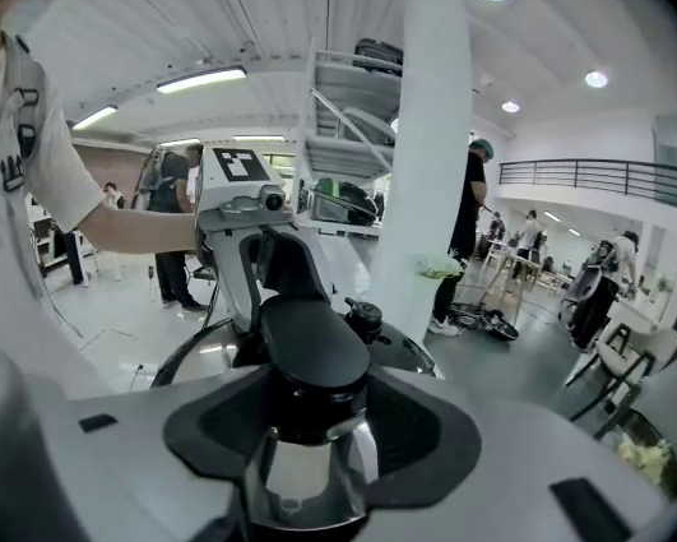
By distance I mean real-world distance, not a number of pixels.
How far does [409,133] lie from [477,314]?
168.2cm

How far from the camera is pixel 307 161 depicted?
4.466 feet

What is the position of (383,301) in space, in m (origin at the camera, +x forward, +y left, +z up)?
(0.859, -0.203, -0.138)

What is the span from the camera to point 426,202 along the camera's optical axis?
2.318 feet

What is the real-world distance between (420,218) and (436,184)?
0.151m

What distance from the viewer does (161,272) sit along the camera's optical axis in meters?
1.401

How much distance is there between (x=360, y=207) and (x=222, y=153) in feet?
2.992

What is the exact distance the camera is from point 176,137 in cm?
330.0

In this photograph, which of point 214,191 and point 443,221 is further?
point 443,221

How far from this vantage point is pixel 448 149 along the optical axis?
0.635m

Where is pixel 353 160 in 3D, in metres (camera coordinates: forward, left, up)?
(1.214, -0.113, 0.754)

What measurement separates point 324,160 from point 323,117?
0.466 metres

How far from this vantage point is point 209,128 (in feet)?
10.720

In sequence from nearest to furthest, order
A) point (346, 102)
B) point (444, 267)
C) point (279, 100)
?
point (444, 267) → point (346, 102) → point (279, 100)

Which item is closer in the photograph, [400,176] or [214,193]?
[214,193]

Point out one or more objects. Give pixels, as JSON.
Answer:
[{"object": "knob", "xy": [363, 316]}]

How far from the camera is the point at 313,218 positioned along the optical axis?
40.38 inches

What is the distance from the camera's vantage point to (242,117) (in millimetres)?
3273
